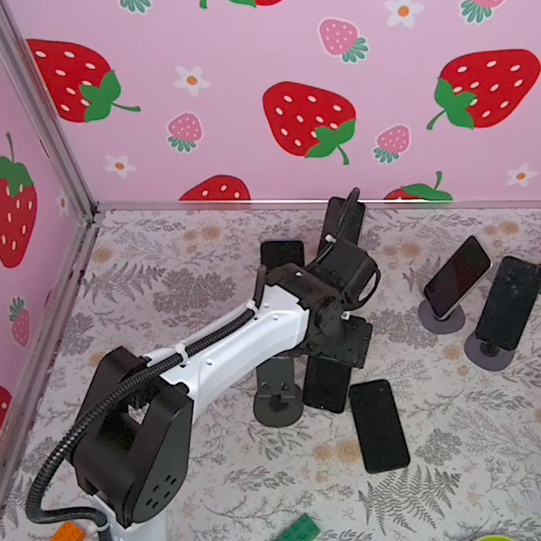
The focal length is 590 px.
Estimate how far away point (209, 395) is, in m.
0.532
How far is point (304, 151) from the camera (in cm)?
117.5
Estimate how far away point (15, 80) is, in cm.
99.2
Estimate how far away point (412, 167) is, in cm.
119.5
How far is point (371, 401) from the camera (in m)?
0.952
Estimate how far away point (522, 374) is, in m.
0.986
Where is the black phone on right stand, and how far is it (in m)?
(510, 299), 0.938 m
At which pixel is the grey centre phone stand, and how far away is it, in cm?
(438, 327), 103.9 cm
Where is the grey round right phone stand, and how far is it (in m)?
(494, 358), 1.003 m
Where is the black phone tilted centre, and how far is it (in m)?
(469, 258), 0.972 m
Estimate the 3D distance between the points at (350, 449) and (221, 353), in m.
0.438
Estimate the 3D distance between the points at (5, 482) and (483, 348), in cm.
79.6
